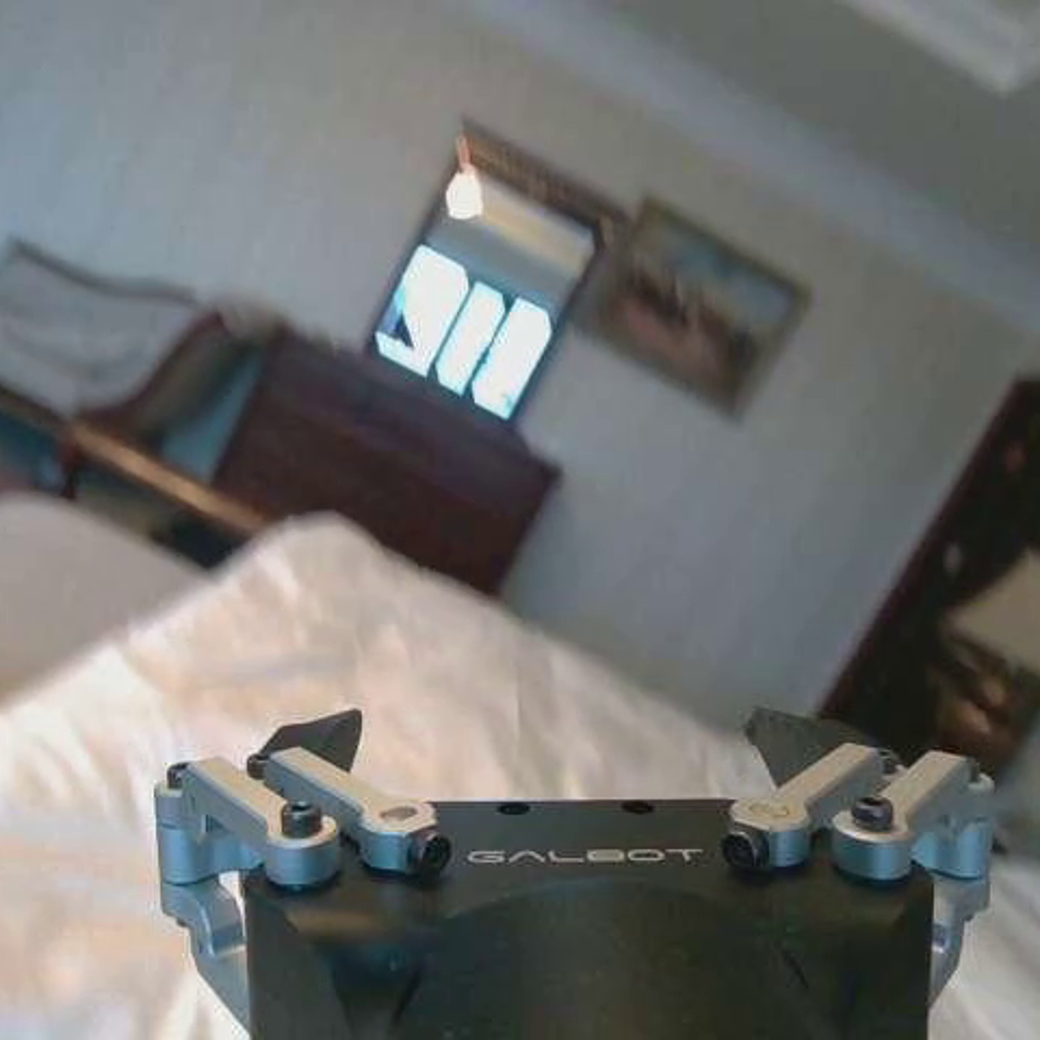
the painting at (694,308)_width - 77 cm
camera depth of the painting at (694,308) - 350 cm
